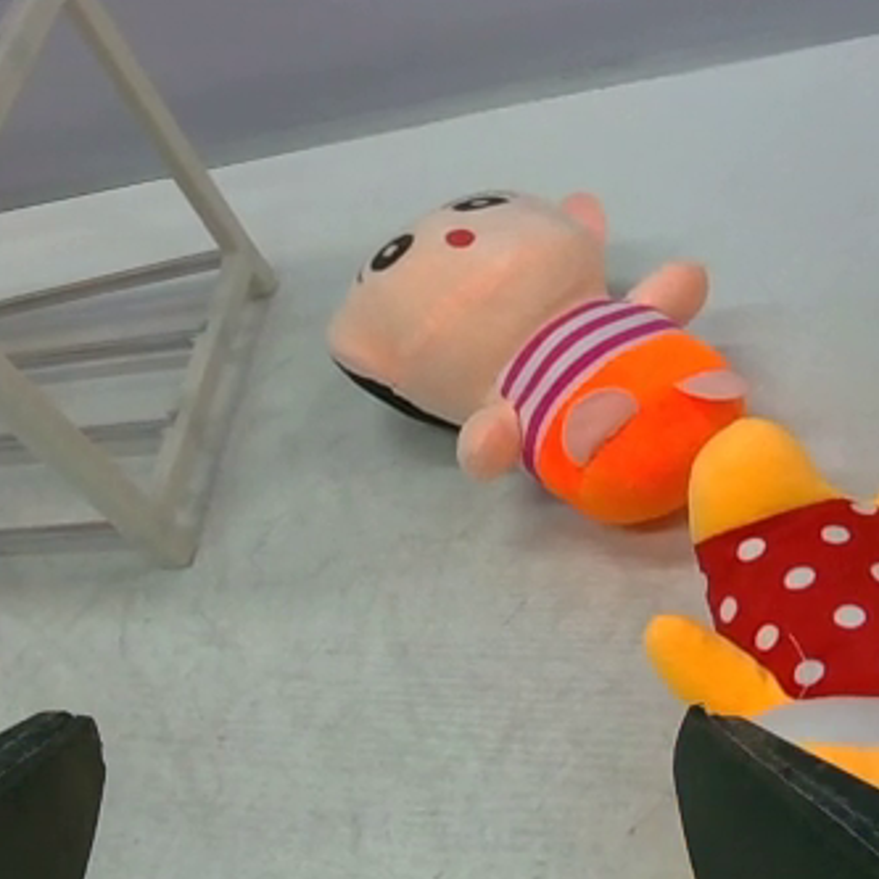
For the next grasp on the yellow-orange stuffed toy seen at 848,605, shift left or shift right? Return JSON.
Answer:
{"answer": "right"}
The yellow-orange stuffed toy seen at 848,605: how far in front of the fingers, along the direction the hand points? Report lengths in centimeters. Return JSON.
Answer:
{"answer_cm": 10.9}
